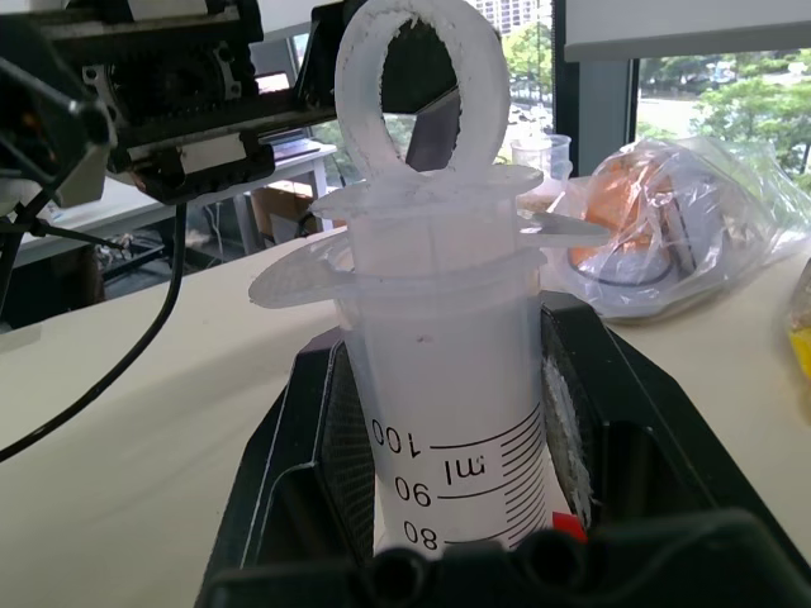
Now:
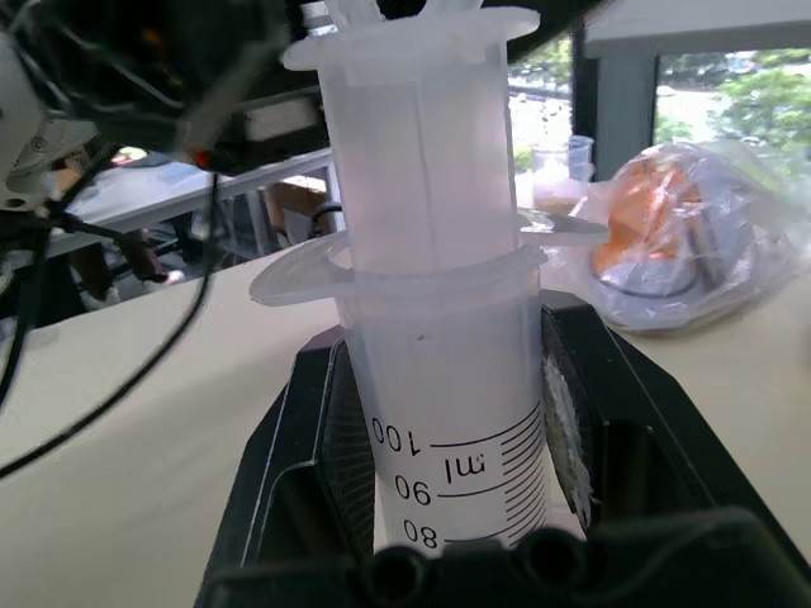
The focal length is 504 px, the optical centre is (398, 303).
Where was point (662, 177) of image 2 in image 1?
[638, 173]
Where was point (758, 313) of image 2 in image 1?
[730, 301]
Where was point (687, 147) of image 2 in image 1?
[661, 144]
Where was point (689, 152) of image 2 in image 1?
[663, 148]
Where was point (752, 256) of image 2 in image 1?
[721, 243]
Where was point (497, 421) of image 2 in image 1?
moved
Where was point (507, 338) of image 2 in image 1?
moved
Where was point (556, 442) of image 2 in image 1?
on the gripper
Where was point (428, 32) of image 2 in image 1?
out of view
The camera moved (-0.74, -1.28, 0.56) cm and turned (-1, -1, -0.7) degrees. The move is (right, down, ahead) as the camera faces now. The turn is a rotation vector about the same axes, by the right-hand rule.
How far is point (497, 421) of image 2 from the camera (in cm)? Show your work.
Match in image 1: it moved, so can't triangulate
Estimated depth ≈ 7.9 cm
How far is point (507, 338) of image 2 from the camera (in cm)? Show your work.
Match in image 1: it moved, so can't triangulate
Estimated depth ≈ 7.6 cm
